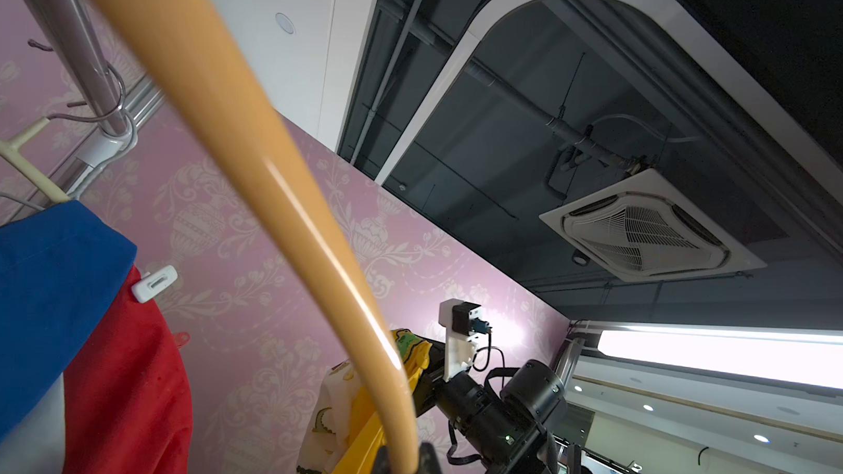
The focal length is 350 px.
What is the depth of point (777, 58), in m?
1.327
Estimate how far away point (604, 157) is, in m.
2.118
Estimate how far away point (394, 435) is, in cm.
7.1
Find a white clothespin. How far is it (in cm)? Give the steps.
Pixel: (155, 282)
Endpoints: (134, 296), (173, 267)
Span in the image = √((173 − 134)² + (296 − 267)²) = 49 px
Real span ≈ 3.5 cm
Distance from the camera = focal length × real span / span in the image = 350 × 3.5 / 49 = 25.0 cm
